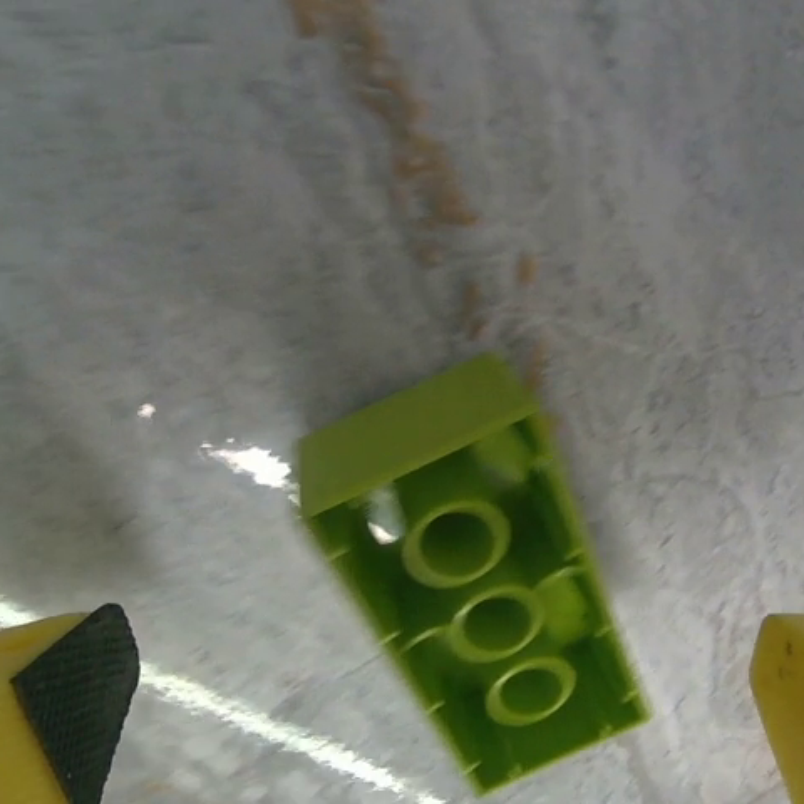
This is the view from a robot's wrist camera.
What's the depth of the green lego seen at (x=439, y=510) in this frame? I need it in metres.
0.082 metres.

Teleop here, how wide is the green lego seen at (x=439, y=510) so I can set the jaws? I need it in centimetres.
3.0 centimetres.

